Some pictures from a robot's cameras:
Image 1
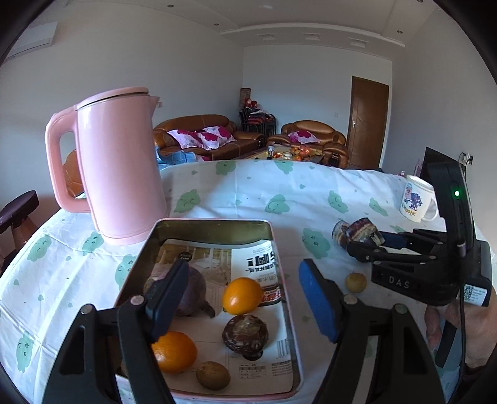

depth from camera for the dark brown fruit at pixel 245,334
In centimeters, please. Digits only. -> 13.3
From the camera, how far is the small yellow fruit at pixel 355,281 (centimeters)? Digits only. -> 18.4
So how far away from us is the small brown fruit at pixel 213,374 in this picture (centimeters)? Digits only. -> 10.1
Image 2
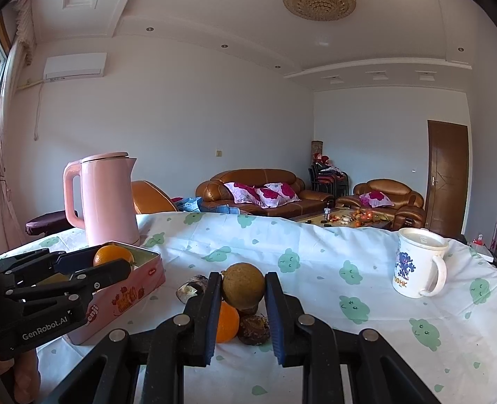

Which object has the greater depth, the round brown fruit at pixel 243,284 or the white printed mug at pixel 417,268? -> white printed mug
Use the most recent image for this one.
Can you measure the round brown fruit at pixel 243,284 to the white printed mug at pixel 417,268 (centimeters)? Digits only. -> 30.2
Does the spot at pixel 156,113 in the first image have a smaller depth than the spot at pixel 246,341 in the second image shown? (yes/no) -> No.
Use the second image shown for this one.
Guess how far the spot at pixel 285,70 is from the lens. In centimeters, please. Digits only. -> 360.8
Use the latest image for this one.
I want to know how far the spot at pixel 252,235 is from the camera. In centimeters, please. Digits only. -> 45.9
